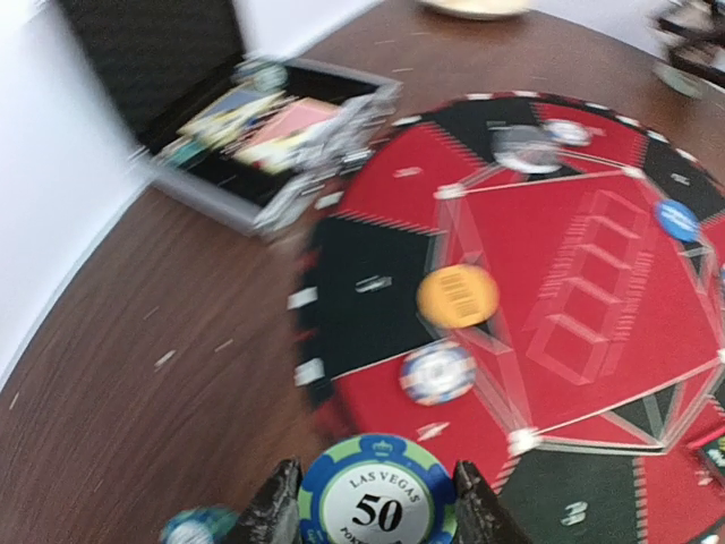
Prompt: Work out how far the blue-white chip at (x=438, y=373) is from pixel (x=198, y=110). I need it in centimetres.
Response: I'd say 38 centimetres.

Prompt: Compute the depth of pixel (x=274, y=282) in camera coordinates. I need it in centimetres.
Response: Somewhere near 30 centimetres.

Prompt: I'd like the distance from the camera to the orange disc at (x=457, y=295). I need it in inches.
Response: Depth: 11 inches.

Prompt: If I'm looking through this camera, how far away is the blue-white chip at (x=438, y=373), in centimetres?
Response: About 24 centimetres from the camera.

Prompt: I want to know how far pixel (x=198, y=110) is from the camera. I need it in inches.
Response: It's 15 inches away.

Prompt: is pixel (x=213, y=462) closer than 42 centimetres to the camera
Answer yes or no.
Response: yes

